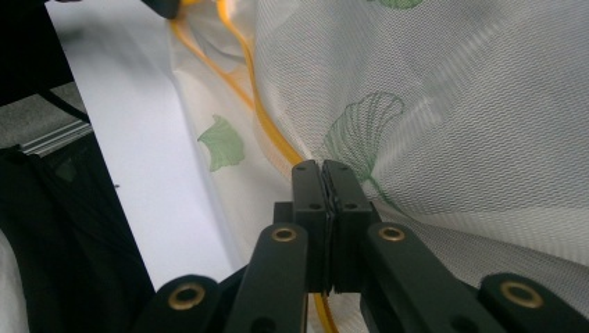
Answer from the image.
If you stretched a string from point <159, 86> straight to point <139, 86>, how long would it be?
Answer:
Approximately 1.8cm.
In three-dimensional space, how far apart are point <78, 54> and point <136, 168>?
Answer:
Approximately 17.9cm.
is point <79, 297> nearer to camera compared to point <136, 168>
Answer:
No.
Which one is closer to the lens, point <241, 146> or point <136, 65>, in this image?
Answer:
Point <241, 146>.
